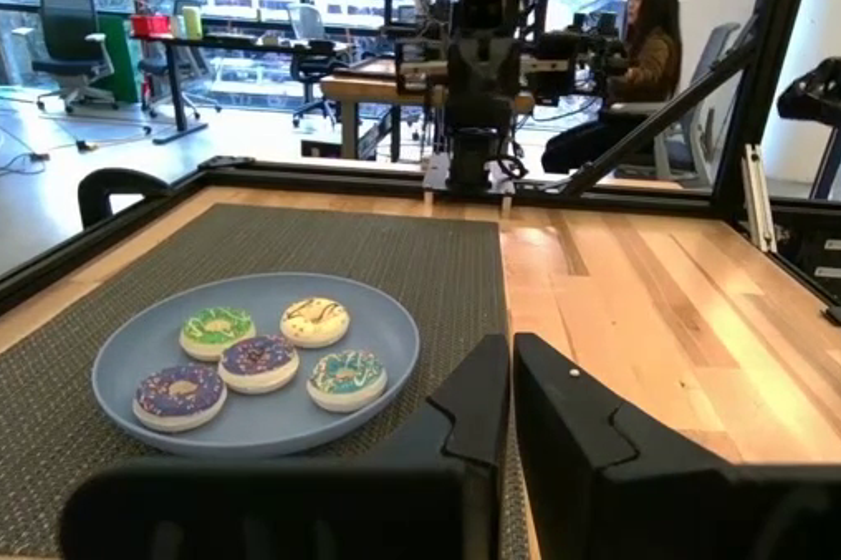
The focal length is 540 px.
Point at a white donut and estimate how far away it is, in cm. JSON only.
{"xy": [317, 318], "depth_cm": 40.4}
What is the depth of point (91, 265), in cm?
52.8
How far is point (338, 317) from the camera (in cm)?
40.9
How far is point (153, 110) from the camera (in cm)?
432.6
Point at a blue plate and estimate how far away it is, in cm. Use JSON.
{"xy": [272, 424], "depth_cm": 32.8}
